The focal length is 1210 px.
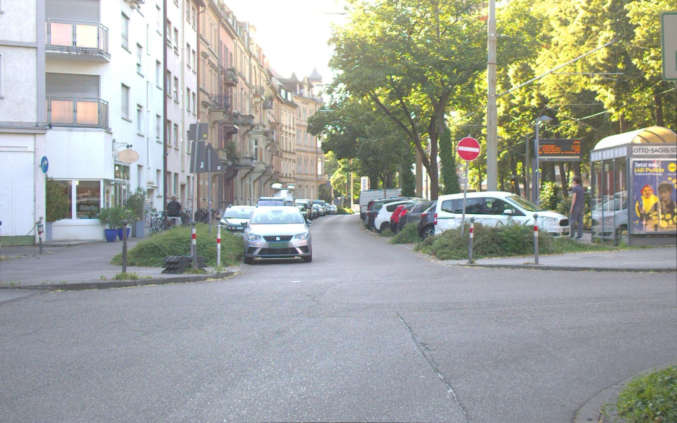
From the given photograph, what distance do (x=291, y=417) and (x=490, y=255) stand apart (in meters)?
20.8

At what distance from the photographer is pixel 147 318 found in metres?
14.9

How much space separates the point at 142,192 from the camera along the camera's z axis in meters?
52.4

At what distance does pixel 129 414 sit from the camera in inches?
323

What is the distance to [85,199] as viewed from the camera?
45.4m

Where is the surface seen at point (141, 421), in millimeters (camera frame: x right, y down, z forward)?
(-1287, 1406, 7972)

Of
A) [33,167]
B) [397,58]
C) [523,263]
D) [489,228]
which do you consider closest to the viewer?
[523,263]

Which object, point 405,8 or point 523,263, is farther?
point 405,8

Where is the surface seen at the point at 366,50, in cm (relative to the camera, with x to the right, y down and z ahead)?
(131, -664, 5158)

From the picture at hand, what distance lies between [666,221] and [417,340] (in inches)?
750

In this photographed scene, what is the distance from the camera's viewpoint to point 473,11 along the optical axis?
171ft

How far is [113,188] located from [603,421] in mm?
39311

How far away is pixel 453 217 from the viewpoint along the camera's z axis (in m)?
36.7

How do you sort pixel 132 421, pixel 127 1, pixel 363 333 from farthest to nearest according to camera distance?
pixel 127 1 > pixel 363 333 > pixel 132 421

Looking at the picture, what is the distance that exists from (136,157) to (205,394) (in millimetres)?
39799

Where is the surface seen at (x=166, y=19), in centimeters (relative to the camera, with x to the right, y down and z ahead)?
(-845, -928, 6029)

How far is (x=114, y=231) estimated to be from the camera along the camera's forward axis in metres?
46.0

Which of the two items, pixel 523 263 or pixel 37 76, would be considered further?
pixel 37 76

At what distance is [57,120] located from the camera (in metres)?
42.2

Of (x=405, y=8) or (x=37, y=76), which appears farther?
(x=405, y=8)

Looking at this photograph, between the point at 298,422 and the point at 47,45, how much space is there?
3612cm

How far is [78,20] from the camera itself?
1845 inches

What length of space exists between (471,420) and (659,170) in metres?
22.7
